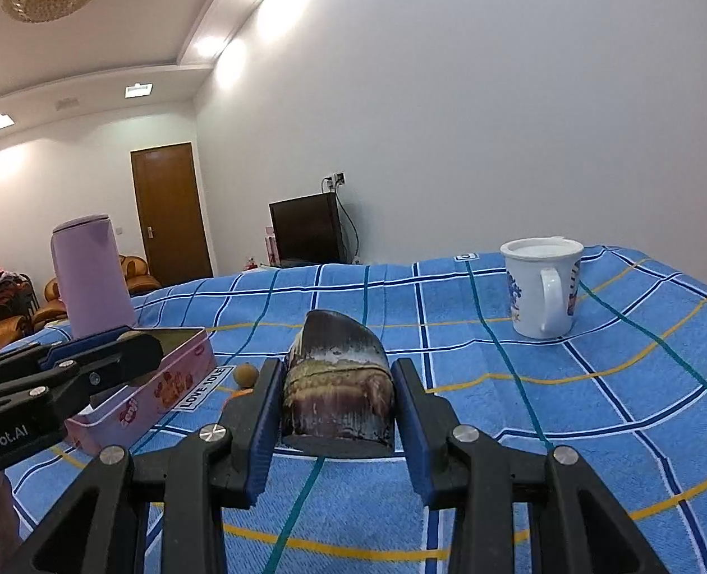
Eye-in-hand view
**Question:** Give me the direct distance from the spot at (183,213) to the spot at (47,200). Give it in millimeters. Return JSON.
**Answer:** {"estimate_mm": 1953}

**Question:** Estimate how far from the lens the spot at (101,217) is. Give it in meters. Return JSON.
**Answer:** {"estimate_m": 0.471}

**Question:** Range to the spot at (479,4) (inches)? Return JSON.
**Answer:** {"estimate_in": 39.1}

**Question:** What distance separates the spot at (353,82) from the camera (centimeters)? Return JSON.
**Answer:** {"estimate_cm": 167.7}

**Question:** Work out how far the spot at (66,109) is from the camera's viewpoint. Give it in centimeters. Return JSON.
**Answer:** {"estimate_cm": 269.1}

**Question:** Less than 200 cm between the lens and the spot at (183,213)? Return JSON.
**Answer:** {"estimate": false}

